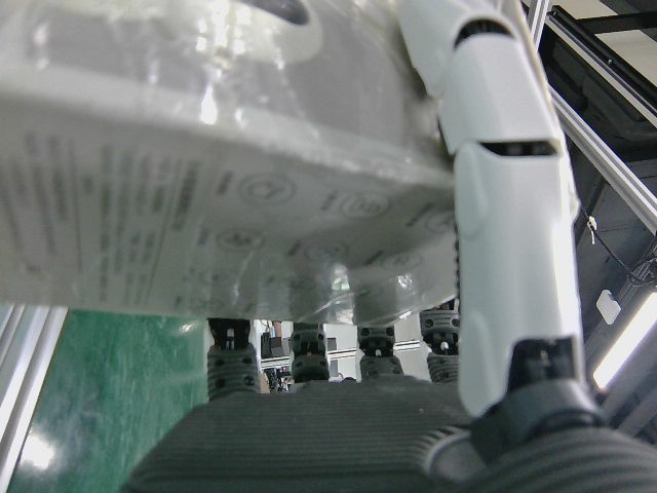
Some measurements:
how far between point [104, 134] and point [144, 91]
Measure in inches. Looks like 0.3 inches.
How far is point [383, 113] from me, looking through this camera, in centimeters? 9.1 centimeters.
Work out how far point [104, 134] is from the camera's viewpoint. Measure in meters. 0.070 meters.
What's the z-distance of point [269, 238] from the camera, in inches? Roughly 4.0 inches from the viewpoint.
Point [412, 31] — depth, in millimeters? The depth is 96 millimeters.
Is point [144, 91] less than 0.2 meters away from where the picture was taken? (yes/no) Yes.
